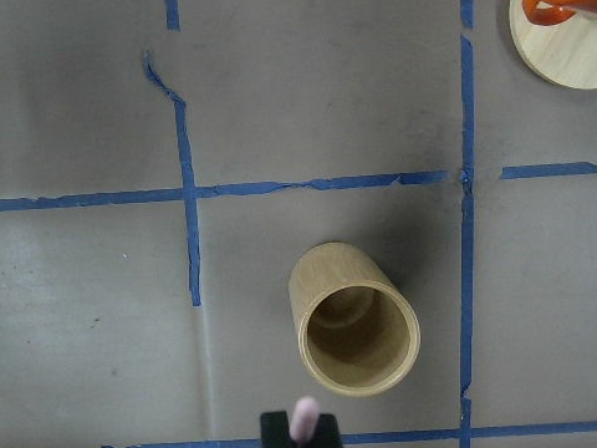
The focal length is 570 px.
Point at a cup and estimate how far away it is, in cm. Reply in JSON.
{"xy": [356, 325], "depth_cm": 50.1}
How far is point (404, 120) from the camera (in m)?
0.480
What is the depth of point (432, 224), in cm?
49.7
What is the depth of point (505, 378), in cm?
52.3
